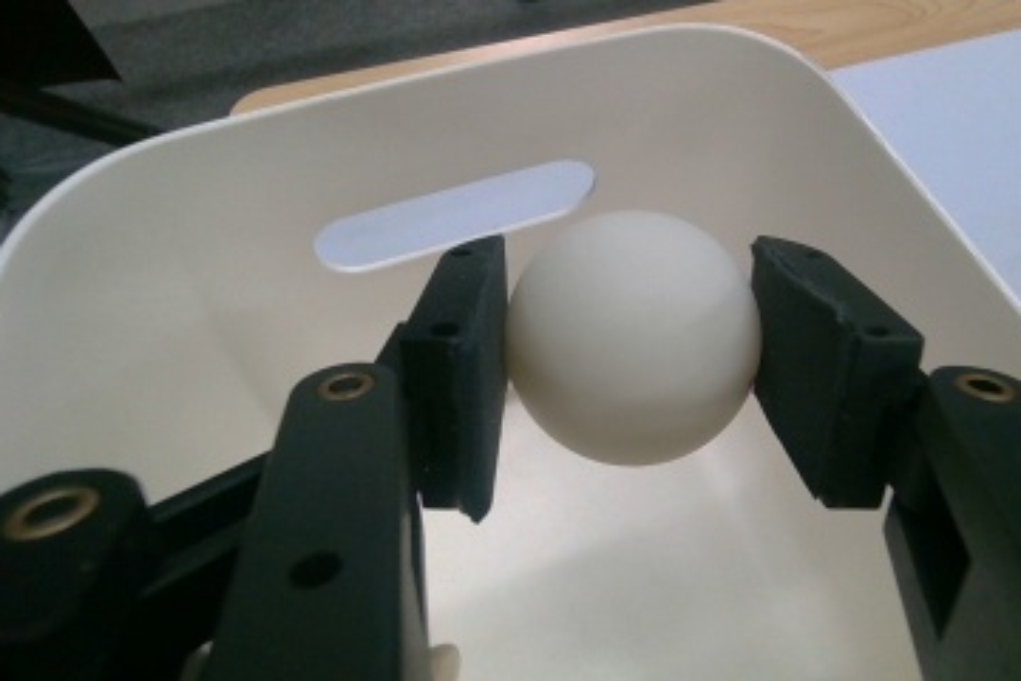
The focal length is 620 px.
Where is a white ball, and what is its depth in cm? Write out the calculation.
Location: (633, 324)
Endpoints: (509, 337), (758, 337)
Size in pixels = 758 - 509 = 249 px
Physical size: about 4.3 cm
Distance from the camera = focal length * physical size / size in pixels = 620 * 4.3 / 249 = 10.7 cm
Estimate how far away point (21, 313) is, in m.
0.114
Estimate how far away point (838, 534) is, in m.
0.237
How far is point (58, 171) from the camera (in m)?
1.165
